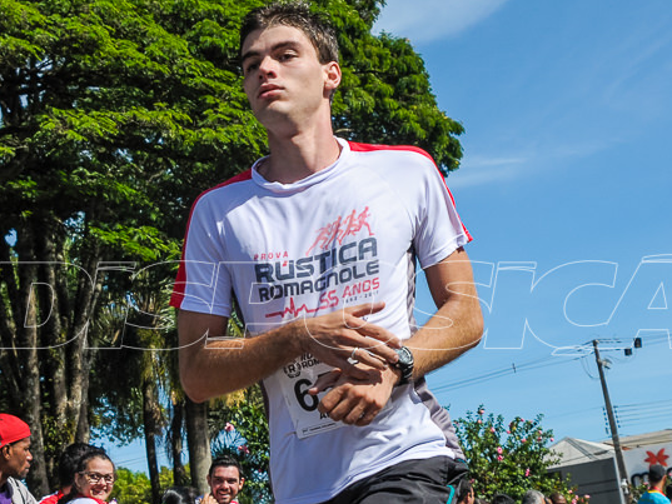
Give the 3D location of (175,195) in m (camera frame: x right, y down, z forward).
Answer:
(-2.31, -0.81, 16.31)

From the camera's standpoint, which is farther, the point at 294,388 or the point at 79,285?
the point at 79,285

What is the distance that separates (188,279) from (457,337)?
688 millimetres

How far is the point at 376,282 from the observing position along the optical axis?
8.63 feet

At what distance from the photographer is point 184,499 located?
8537 mm

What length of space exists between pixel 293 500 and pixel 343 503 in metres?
0.15

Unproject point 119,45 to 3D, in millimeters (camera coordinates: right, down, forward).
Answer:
(-2899, -2765, 15140)

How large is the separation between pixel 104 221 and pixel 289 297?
13.5m

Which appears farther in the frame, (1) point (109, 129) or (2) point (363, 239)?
(1) point (109, 129)

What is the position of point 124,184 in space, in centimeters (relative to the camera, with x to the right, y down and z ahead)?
(-284, -91, 1516)

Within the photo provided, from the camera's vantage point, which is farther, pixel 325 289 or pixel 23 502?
pixel 23 502

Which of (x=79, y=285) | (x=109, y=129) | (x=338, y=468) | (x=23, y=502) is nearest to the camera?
(x=338, y=468)

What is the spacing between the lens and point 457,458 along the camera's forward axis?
2665 mm

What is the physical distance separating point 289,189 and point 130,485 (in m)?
58.8

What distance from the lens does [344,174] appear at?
9.14 ft

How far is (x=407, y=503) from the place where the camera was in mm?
2430

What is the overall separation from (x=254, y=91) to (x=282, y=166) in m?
0.20

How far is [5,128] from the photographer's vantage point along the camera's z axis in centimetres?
1621

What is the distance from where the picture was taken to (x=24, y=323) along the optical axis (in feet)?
63.0

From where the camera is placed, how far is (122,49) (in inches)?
595

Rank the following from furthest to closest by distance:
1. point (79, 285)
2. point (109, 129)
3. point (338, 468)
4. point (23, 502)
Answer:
point (79, 285) > point (109, 129) > point (23, 502) > point (338, 468)

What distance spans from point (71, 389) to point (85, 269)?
3037 mm

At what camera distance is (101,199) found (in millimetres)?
15553
